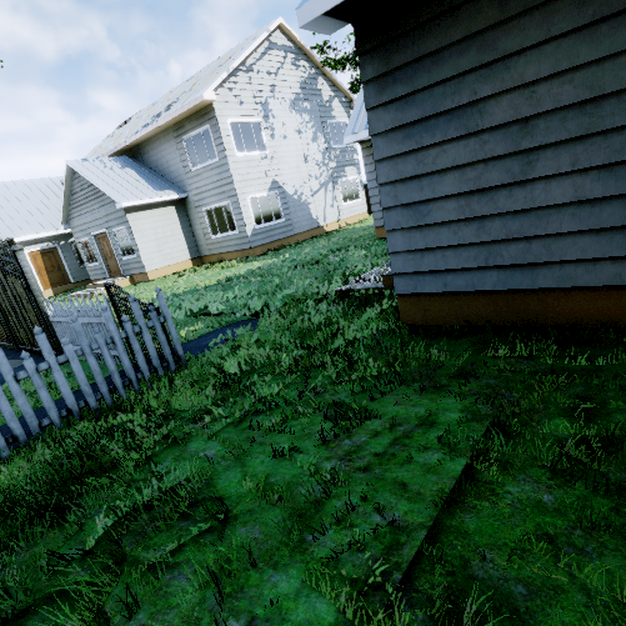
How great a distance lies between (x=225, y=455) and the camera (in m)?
3.03

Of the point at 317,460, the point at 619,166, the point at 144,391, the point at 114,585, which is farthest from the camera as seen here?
the point at 144,391

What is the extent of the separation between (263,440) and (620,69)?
3875 mm

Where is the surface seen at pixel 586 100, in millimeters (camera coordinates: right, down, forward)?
(2126, -1638, 3256)

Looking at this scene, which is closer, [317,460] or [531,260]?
[317,460]

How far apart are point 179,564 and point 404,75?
4.42 metres

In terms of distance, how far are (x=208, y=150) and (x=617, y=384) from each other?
1757cm

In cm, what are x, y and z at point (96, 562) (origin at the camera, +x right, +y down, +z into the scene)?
(-129, 150, 228)

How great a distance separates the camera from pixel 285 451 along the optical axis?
2.89 metres

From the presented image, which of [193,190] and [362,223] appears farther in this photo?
[362,223]

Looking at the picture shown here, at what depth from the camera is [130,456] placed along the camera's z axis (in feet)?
11.3

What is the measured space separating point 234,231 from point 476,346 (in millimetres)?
15368

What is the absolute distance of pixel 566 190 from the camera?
3501 millimetres

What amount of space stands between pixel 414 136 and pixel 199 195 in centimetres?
1613

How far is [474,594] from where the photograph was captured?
5.35 feet

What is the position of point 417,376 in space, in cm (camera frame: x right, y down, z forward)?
(98, 61, 372)

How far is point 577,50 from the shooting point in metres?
3.19

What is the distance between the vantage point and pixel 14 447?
4.36 metres

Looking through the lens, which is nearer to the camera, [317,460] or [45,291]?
[317,460]

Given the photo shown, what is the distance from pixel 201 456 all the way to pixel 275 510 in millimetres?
1048

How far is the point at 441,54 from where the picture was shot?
376cm

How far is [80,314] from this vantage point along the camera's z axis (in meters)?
7.01

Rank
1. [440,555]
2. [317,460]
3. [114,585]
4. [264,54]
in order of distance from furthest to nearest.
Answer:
[264,54], [317,460], [114,585], [440,555]
